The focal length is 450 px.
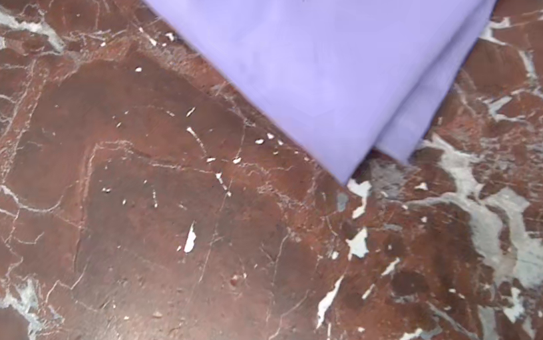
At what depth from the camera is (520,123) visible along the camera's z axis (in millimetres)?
204

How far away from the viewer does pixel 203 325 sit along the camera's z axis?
0.221 metres

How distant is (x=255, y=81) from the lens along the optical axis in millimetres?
221

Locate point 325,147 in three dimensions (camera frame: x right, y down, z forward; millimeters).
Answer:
(24, -10, 211)

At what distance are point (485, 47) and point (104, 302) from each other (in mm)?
222

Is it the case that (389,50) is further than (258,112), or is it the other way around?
(258,112)

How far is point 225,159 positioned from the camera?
23.3 cm

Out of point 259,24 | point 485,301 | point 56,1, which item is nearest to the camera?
point 485,301

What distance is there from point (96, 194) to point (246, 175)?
0.086 meters

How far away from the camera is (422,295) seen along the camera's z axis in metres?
0.201

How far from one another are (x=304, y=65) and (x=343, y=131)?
1.40 inches

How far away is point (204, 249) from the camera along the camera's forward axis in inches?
8.95

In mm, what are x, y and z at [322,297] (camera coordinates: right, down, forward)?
(23, 54, 210)

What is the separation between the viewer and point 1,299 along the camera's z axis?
249mm

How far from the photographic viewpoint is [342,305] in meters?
0.208

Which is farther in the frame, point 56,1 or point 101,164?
point 56,1

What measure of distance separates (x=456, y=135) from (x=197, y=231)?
0.433 ft

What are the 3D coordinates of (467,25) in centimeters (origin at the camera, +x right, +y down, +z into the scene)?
(9.0, -6.3, 20.8)

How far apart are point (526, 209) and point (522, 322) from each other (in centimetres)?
4.4

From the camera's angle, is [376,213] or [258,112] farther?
[258,112]

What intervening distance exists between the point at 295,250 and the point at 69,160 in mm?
139

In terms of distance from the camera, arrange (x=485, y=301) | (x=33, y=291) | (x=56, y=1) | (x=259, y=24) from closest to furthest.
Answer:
(x=485, y=301)
(x=259, y=24)
(x=33, y=291)
(x=56, y=1)

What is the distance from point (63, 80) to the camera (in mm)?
266
